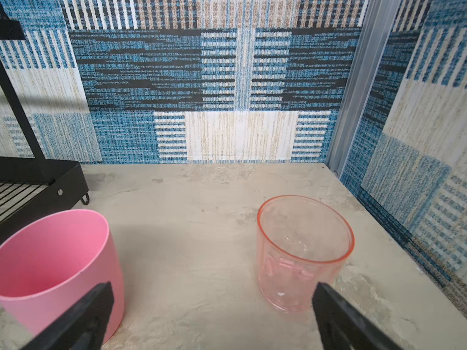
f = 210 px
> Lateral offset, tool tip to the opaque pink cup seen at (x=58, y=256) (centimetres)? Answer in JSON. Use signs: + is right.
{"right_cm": -14.4}
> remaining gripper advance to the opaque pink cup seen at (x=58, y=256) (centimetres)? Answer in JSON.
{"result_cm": 8.6}
